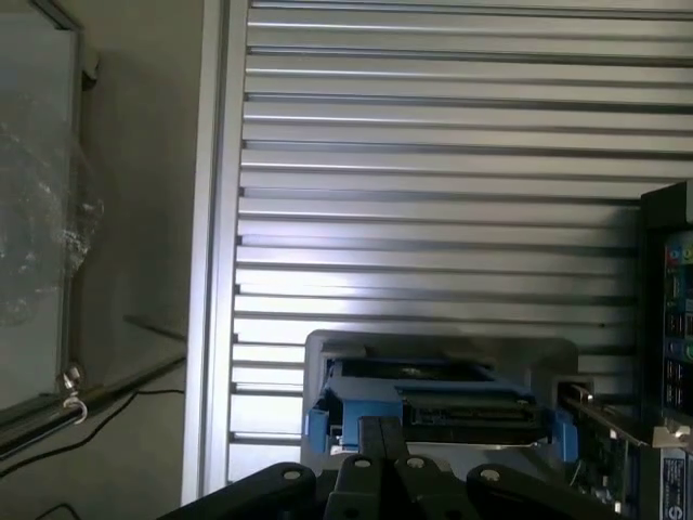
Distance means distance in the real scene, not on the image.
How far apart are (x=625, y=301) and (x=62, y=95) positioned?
53.10 inches

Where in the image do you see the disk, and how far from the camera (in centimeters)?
[433, 399], 19.9 centimeters

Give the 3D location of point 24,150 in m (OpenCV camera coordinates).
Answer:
(-0.797, -0.285, 1.045)

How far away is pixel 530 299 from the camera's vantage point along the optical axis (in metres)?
0.340

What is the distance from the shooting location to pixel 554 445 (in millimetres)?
183

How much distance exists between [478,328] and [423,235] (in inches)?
3.38

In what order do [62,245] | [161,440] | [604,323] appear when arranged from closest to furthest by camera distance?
[604,323], [62,245], [161,440]

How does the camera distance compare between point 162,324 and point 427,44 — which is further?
point 162,324

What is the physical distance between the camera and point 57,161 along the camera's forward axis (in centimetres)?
105.4

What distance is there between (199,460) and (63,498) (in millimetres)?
1181

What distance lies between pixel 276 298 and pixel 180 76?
44.54 inches

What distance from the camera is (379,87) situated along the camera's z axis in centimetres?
35.0

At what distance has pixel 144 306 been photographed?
118.8 cm

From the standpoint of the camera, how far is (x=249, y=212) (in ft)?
1.148

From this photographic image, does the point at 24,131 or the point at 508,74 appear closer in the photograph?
the point at 508,74

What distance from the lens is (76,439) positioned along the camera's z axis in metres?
1.185

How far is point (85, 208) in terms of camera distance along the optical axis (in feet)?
3.587

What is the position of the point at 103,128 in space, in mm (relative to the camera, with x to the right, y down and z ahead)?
(-704, -397, 1226)
